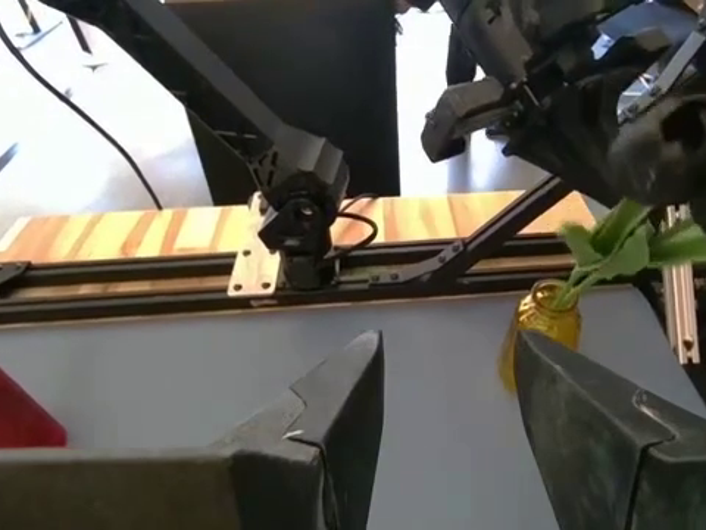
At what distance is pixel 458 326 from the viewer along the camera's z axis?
1.584 ft

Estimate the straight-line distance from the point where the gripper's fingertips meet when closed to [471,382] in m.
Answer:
0.348

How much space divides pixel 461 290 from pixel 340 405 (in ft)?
1.504

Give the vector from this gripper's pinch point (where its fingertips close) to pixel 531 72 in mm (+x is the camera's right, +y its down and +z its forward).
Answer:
(85, -135, 168)

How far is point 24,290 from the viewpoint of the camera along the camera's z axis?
22.35 inches

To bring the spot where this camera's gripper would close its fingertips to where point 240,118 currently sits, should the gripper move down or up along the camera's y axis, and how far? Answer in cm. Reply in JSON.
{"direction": "up", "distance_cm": 14.4}

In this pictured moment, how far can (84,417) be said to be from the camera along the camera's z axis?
0.448 meters

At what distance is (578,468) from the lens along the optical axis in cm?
7.1

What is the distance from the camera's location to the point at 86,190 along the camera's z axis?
2.346 metres

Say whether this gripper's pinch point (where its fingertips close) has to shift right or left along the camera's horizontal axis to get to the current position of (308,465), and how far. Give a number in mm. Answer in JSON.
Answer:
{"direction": "left", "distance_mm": 27}

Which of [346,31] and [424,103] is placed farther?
[424,103]

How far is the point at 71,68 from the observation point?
11.170 feet

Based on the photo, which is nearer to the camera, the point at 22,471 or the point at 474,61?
the point at 22,471

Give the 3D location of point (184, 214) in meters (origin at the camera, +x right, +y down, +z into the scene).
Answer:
(-0.222, -0.068, 0.666)

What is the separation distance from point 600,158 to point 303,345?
0.321 m

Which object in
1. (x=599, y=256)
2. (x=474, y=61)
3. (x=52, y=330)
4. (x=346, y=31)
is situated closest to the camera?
(x=599, y=256)

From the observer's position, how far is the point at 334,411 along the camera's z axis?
0.067m

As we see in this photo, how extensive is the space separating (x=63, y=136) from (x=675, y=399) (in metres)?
3.115

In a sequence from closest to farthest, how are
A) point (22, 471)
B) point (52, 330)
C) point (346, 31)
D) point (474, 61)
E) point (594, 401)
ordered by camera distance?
point (22, 471) < point (594, 401) < point (474, 61) < point (52, 330) < point (346, 31)

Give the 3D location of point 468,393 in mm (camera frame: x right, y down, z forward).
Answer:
(106, 117, 423)

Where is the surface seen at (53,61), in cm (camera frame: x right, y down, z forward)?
(-206.3, -141.7, 354.3)

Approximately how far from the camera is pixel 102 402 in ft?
1.504

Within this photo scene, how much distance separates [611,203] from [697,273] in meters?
0.312

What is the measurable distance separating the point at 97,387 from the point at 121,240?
21.3 cm

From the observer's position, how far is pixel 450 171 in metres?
2.168

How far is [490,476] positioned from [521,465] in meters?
0.027

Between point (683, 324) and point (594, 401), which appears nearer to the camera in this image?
point (594, 401)
